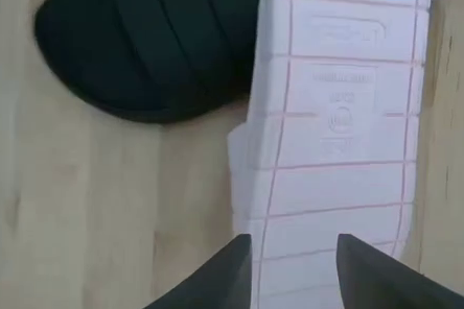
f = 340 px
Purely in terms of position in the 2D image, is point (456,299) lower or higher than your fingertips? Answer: lower
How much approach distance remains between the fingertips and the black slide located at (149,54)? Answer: roughly 9.3 centimeters
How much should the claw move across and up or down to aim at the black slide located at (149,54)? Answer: left: 7.2 centimeters, up: 5.8 centimeters
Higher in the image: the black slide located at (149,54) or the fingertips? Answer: the black slide located at (149,54)
